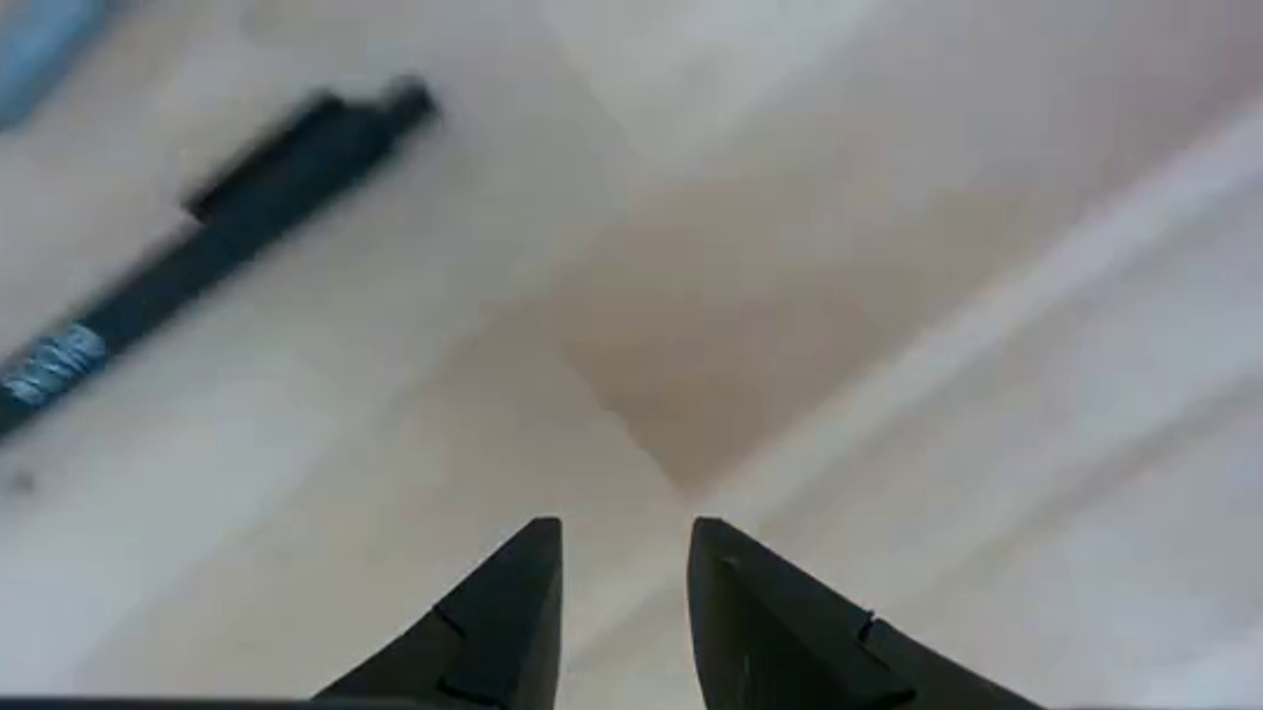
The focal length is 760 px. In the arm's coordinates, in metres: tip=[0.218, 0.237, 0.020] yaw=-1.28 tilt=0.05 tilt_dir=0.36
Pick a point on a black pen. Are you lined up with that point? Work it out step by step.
Black pen: at (332, 143)
Where the gripper would land: (616, 486)
Error right in the image ≈ -0.044 m
Error up in the image ≈ 0.058 m
Image right, in the arm's axes = (cos(yaw), sin(yaw)) = (cos(-1.28), sin(-1.28)) = (0.287, -0.958)
Image up, in the arm's axes = (-sin(yaw), cos(yaw)) = (0.958, 0.287)
Move = error right * image right + error up * image up = -0.044 * (0.287, -0.958) + 0.058 * (0.958, 0.287) = (0.043, 0.059) m
Target = tip + move = (0.218, 0.237) + (0.043, 0.059) = (0.261, 0.296) m
Length of the move = sqrt(0.043^2 + 0.059^2) = 0.073 m
Lined up (within 0.02 m)? 0.073 >= 0.02, so no
